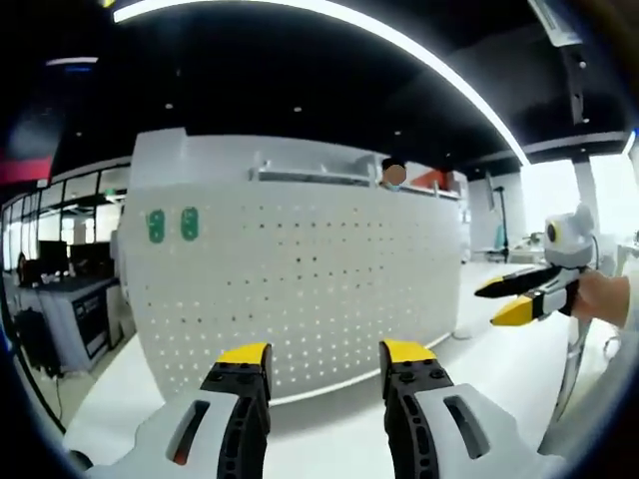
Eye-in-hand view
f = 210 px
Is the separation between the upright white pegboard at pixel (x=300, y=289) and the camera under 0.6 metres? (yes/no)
yes
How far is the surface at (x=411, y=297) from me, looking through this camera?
0.40 metres
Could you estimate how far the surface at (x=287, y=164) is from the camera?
2.73 metres
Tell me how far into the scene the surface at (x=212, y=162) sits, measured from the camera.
2.31 metres
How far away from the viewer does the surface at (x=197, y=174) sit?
2.23 metres
